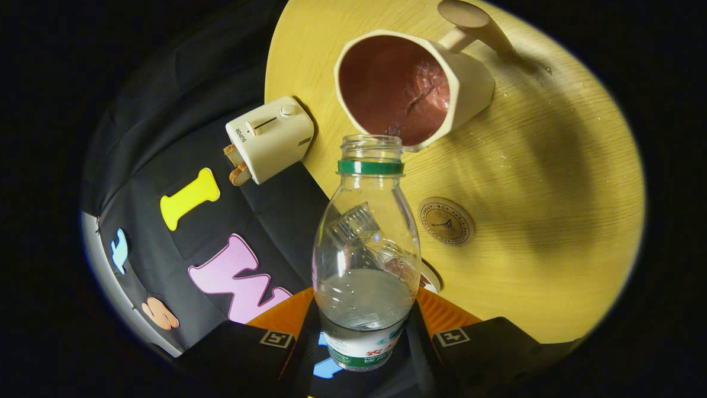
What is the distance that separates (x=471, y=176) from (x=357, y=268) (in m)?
0.180

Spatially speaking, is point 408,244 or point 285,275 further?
point 285,275

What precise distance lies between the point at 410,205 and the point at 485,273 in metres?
0.203

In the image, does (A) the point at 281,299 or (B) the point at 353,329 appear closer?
(B) the point at 353,329

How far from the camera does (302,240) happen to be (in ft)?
1.964

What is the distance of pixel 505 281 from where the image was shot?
0.221 metres

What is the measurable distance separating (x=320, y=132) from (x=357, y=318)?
40.8 cm

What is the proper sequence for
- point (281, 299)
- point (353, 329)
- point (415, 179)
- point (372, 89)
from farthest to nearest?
point (281, 299) > point (415, 179) > point (372, 89) > point (353, 329)

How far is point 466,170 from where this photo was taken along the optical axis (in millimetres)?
189

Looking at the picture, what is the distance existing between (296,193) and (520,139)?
628 millimetres

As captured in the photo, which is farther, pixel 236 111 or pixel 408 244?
pixel 236 111

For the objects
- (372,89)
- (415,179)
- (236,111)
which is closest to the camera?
(372,89)

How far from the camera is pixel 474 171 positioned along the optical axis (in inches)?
7.09

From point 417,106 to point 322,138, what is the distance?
0.298 meters

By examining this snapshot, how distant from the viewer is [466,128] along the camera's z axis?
0.157 meters

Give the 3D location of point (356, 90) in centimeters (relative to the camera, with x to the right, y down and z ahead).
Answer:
(0.0, -9.1, 12.0)

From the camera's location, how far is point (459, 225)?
0.251 meters

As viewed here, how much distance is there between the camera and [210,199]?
569 millimetres

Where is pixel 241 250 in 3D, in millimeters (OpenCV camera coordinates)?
(-373, 186, 542)

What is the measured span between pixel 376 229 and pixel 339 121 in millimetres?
293

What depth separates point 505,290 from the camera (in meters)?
0.232

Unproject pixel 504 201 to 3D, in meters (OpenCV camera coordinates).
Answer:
(0.165, 0.001, 0.167)

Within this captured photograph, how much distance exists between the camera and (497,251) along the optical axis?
212 millimetres
